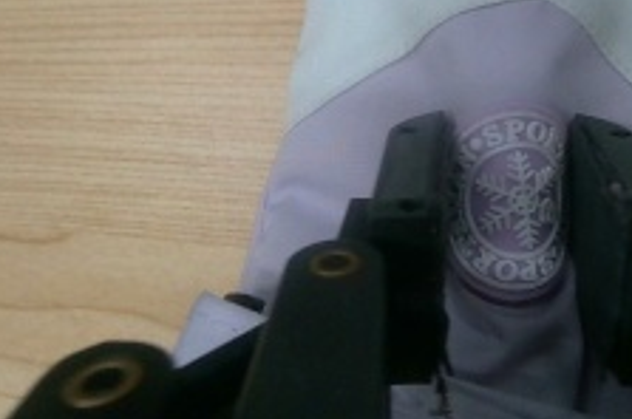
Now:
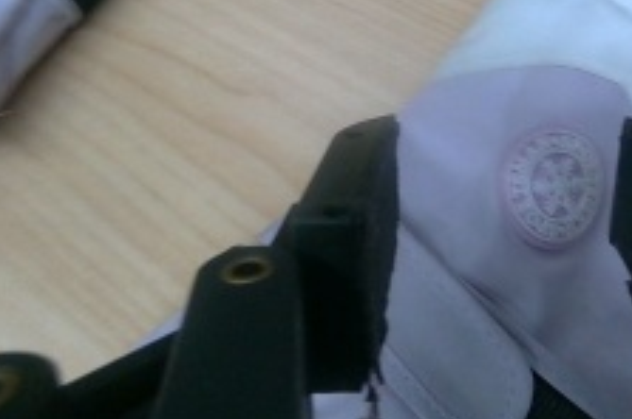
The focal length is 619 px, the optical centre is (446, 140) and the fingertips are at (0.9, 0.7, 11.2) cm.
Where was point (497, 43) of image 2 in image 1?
[349, 28]
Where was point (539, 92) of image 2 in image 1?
[434, 69]
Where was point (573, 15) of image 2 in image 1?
out of view
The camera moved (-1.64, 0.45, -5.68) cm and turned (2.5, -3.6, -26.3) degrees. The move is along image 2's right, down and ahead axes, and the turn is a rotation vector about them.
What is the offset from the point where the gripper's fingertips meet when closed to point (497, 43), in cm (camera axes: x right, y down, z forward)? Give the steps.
Same point in image 1: (349, 28)
Lens distortion: small
Corrected for the turn = (349, 28) rotated by (-2.5, 3.6, 26.3) degrees = (440, 33)
Shift in x = 440 - 497 = -57 px
Pixels from centre = 440 - 446 = -6 px
Depth = (focal length * move right - pixels from centre * move ahead) / shift = (619 * (-1.64) - (-6) * (-5.68)) / (-57) = (-1015.16 - 34.08) / (-57) = -1049.24 / (-57) = 18.4 cm
Right of the camera = (x - centre x) * depth / focal length = (497 - 446) * 18.4 / 619 = 1.5 cm
Down from the camera = (y - centre y) * depth / focal length = (43 - 140) * 18.4 / 619 = -2.9 cm
From the fingertips = (right, down, depth) - fingertips = (1.5, -2.9, 18.4) - (0.9, 0.7, 11.2) = (0.6, -3.6, 7.2) cm
Would closing now pinch that exact spot? no
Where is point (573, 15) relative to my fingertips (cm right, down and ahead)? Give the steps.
Same point in image 1: out of view, so can't triangulate
Estimated depth ≈ 17.6 cm
Right of the camera = (x - centre x) * depth / focal length = (573 - 446) * 17.6 / 619 = 3.6 cm
Down from the camera = (y - centre y) * depth / focal length = (15 - 140) * 17.6 / 619 = -3.6 cm
From the fingertips = (right, down, depth) - fingertips = (3.6, -3.6, 17.6) - (0.9, 0.7, 11.2) = (2.7, -4.3, 6.4) cm
Would closing now pinch that exact spot? no
